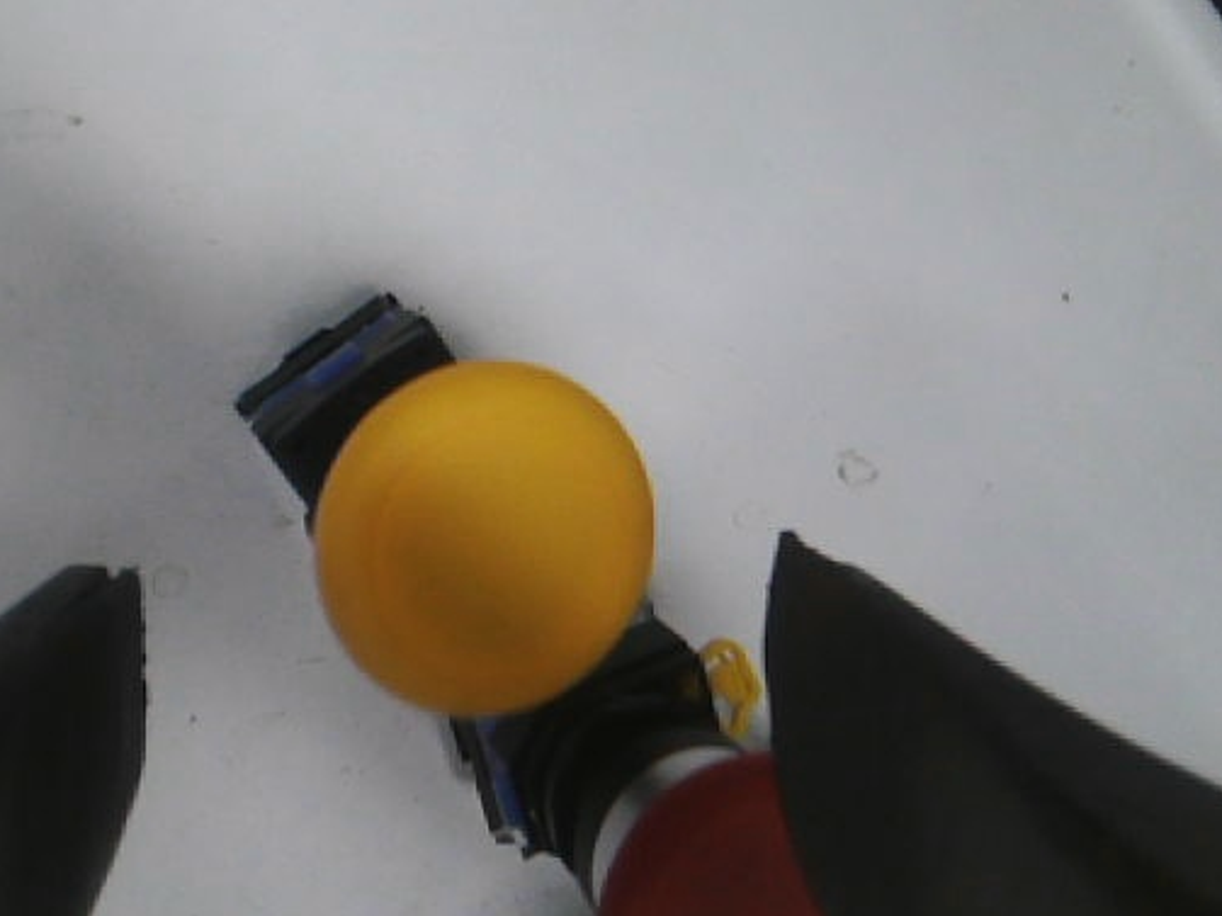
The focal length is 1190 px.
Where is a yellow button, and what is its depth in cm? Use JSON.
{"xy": [487, 528], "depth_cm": 12.8}
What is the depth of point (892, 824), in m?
0.094
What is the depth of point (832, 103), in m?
0.220
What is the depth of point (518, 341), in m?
0.207
